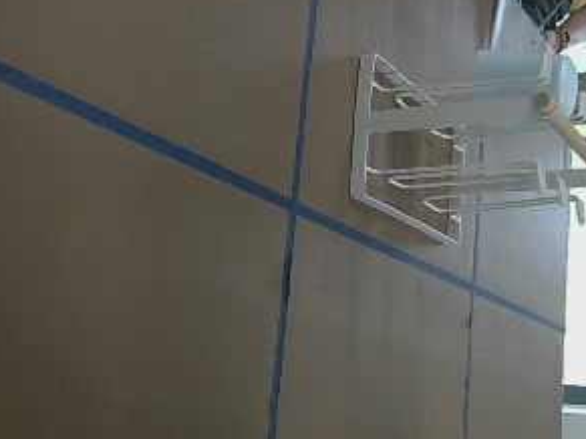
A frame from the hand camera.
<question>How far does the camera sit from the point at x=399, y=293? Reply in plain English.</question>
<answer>895 mm.</answer>
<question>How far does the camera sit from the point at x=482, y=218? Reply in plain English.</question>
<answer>1100 mm.</answer>
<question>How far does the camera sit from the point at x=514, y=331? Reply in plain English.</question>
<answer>1194 mm.</answer>
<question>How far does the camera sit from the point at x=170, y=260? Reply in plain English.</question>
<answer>602 mm.</answer>
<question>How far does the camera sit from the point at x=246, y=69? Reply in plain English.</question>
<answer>682 mm.</answer>
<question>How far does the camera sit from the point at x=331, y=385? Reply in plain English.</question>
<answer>774 mm.</answer>
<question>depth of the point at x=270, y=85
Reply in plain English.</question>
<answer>The depth is 708 mm.</answer>
